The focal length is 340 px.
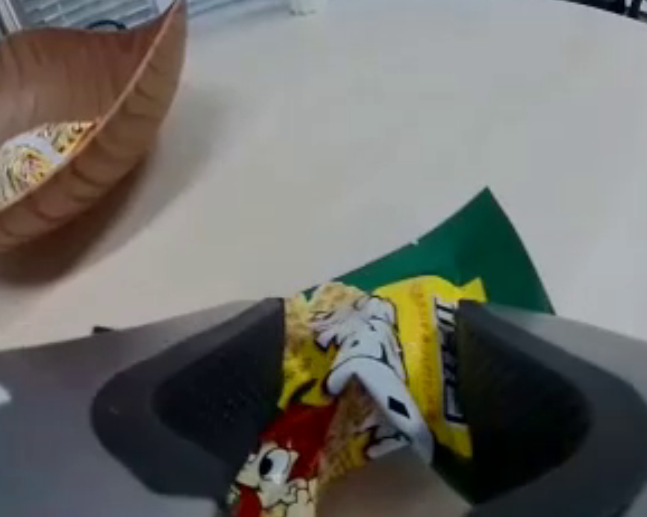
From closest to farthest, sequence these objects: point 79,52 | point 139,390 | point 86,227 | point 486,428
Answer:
1. point 139,390
2. point 486,428
3. point 86,227
4. point 79,52

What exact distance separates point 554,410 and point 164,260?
0.553 ft

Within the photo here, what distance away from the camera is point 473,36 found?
0.254 meters

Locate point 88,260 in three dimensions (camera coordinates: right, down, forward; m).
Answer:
(-0.130, 0.009, 0.179)

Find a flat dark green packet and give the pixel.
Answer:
(480,242)

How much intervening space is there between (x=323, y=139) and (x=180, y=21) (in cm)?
10.7

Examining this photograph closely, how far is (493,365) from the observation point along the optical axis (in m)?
0.077

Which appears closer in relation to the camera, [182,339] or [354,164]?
[182,339]

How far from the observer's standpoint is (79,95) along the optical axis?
24.0 centimetres

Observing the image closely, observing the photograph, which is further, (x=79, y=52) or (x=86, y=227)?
(x=79, y=52)

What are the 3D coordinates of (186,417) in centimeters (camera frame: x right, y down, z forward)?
(-2.7, 3.3, 6.9)

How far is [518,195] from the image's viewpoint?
6.02 inches

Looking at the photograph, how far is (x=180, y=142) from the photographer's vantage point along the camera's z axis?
0.741ft

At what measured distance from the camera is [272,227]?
0.172 metres

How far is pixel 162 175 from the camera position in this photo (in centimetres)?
20.8

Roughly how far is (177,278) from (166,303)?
13mm

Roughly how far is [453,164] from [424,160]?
17mm

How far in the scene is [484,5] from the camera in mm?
299
